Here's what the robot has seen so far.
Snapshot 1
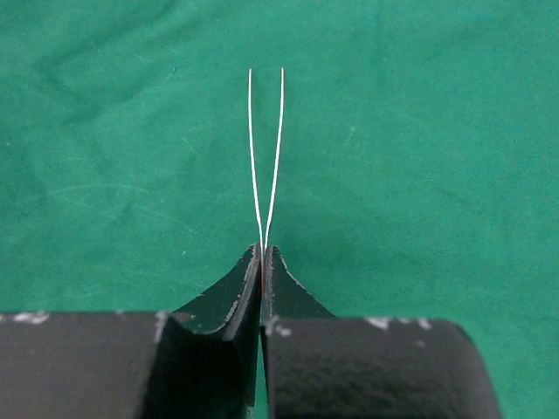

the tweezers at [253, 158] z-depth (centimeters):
21
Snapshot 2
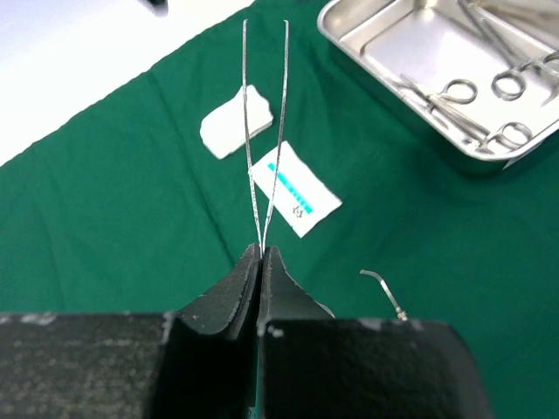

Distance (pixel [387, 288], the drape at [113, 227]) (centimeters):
29
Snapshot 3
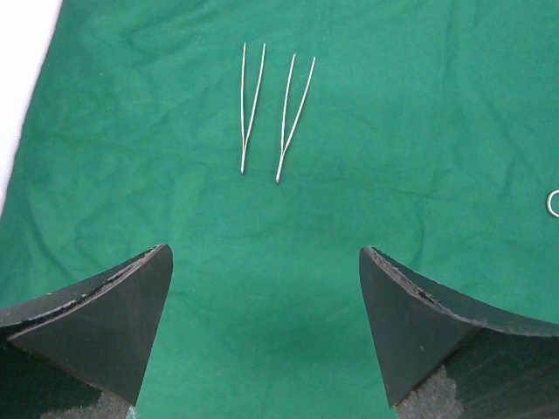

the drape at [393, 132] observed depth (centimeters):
33
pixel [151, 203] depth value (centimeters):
34
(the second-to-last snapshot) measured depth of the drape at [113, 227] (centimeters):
37
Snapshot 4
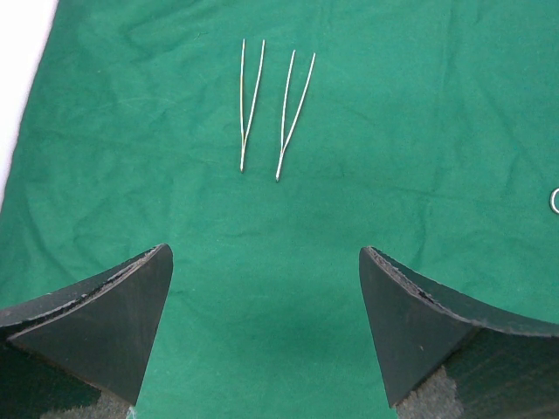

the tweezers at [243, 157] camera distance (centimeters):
33
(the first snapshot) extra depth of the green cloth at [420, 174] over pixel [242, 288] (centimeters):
11
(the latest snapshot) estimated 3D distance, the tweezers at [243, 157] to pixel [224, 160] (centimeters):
2
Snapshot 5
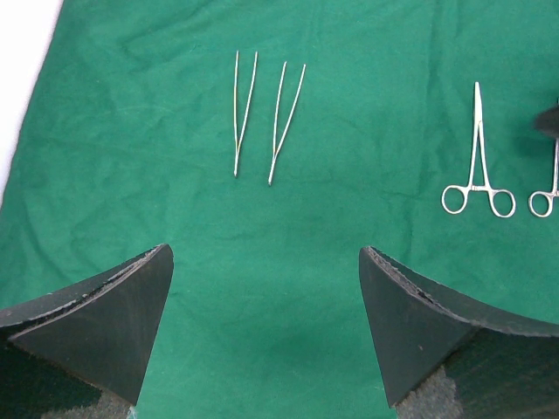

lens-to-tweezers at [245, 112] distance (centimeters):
36
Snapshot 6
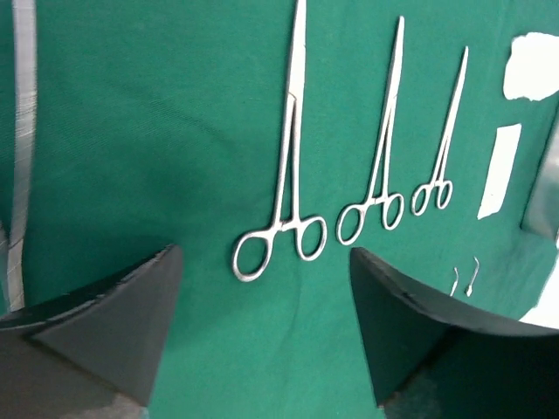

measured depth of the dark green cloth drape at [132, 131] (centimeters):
13
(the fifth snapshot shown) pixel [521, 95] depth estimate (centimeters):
35
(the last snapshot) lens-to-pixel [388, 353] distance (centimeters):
10
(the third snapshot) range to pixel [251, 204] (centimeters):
33
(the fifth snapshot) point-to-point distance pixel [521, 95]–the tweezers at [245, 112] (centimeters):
28
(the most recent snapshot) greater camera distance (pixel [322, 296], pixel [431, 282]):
pixel [431, 282]
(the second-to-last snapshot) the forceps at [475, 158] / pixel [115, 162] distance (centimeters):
37
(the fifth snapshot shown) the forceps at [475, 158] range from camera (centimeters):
34
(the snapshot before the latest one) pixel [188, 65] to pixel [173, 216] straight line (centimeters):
17
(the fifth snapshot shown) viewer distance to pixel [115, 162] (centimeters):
36
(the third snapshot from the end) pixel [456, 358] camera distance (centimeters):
7
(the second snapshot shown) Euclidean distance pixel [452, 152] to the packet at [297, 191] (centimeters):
14
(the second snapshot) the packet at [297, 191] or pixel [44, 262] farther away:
pixel [44, 262]
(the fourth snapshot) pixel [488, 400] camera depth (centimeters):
6
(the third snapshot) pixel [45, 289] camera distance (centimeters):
33
